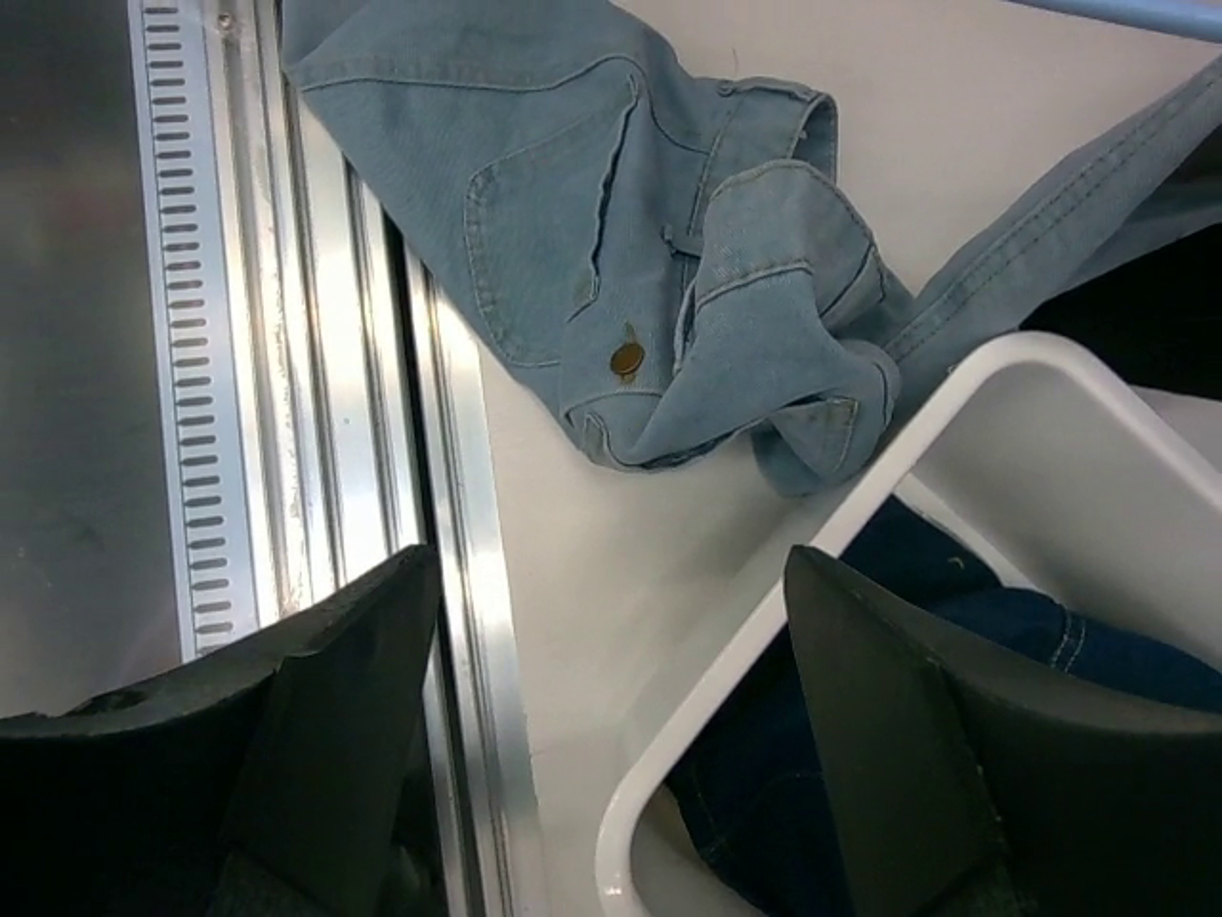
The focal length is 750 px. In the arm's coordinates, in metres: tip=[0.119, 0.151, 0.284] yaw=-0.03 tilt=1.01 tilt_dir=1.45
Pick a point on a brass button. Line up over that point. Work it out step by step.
Brass button: at (631, 354)
Where the gripper would land: (545, 568)
Error right in the picture: about 0.032 m
Error up in the picture: about 0.092 m
Picture right, in the arm's axes = (cos(yaw), sin(yaw)) = (cos(-0.03), sin(-0.03)) = (1.000, -0.030)
Picture up, in the arm's axes = (-sin(yaw), cos(yaw)) = (0.030, 1.000)
Move = error right * picture right + error up * picture up = 0.032 * (1.000, -0.030) + 0.092 * (0.030, 1.000) = (0.035, 0.091) m
New position = tip + move = (0.119, 0.151) + (0.035, 0.091) = (0.154, 0.242) m
Length of the move = sqrt(0.035^2 + 0.091^2) = 0.097 m
Already lined up (within 0.02 m)? 0.097 >= 0.02, so no
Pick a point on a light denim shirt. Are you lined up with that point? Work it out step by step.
Light denim shirt: at (638, 228)
Where the gripper would land: (545, 568)
Error right in the picture: about 0.038 m
Error up in the picture: about 0.157 m
Picture right, in the arm's axes = (cos(yaw), sin(yaw)) = (cos(-0.03), sin(-0.03)) = (1.000, -0.030)
Picture up, in the arm's axes = (-sin(yaw), cos(yaw)) = (0.030, 1.000)
Move = error right * picture right + error up * picture up = 0.038 * (1.000, -0.030) + 0.157 * (0.030, 1.000) = (0.043, 0.156) m
New position = tip + move = (0.119, 0.151) + (0.043, 0.156) = (0.162, 0.307) m
Length of the move = sqrt(0.043^2 + 0.156^2) = 0.162 m
Lined up (within 0.02 m)? 0.162 >= 0.02, so no
